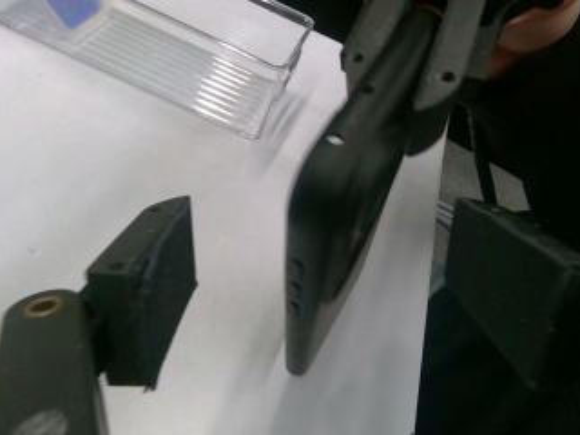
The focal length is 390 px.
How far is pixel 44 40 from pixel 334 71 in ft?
0.935

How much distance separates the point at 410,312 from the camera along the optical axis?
0.940 feet

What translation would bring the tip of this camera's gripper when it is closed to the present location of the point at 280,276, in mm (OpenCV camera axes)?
(-14, 33, 155)

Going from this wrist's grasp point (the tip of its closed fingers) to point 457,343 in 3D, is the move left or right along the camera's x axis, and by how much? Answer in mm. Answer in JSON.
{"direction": "right", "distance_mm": 115}

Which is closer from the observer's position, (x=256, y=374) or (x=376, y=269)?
(x=256, y=374)

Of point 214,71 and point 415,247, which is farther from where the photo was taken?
point 214,71

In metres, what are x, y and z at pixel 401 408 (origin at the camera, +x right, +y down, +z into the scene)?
(0.068, 0.117, 0.241)

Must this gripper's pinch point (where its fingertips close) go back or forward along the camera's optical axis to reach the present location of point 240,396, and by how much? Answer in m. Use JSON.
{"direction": "forward", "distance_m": 0.102}

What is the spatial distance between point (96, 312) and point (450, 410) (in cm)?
25.1

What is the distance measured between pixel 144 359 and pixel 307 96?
0.358 m

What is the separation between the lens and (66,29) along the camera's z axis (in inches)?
13.57

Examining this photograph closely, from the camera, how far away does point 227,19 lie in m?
0.438

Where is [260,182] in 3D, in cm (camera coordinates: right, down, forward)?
(-2.4, -2.8, 31.3)

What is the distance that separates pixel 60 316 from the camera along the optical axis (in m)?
0.070

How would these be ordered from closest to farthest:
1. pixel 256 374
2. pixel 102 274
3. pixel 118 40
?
pixel 102 274 < pixel 256 374 < pixel 118 40

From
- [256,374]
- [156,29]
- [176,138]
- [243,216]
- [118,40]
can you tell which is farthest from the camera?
[156,29]

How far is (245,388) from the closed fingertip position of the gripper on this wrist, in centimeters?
14.0

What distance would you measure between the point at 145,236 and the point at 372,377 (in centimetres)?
20.5

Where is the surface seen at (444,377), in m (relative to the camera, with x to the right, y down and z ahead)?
(0.106, 0.109, 0.269)

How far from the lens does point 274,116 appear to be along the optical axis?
1.204 feet

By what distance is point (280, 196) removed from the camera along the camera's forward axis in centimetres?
31.1

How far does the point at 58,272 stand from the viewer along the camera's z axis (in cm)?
22.2

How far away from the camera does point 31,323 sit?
0.221ft

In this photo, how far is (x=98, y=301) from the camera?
0.247 feet

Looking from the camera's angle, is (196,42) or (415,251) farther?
(196,42)

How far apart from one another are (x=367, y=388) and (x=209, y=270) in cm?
12.2

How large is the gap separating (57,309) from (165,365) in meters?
0.156
